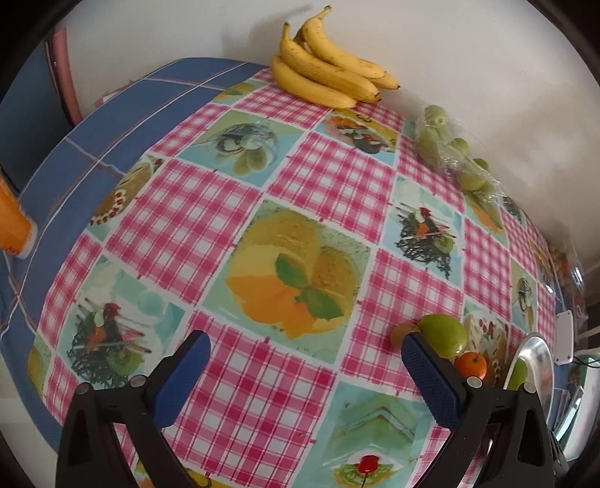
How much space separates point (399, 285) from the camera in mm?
207

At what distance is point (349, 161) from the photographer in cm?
25.6

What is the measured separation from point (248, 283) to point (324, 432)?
0.443ft

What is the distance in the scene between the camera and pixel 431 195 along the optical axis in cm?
26.6

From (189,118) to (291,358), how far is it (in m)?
0.322

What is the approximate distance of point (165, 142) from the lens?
0.221 meters

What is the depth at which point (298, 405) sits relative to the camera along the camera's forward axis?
0.151 meters

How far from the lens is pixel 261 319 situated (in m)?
0.172

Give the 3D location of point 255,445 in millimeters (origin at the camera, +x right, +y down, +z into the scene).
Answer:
(-37, 136, 131)

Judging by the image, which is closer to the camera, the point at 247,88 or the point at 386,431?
the point at 386,431

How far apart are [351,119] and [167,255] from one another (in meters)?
0.319

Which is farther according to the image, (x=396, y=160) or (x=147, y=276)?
(x=396, y=160)

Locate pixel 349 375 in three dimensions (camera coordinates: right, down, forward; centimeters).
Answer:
(3.7, 8.9, 16.7)

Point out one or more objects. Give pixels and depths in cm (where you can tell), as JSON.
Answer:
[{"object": "guava", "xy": [444, 334], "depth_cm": 16.4}, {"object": "orange cup", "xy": [11, 221]}]

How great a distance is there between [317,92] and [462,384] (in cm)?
38.3

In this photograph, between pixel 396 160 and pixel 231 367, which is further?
pixel 396 160

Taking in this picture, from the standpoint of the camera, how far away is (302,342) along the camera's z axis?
0.171 metres

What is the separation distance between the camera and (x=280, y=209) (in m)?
0.211
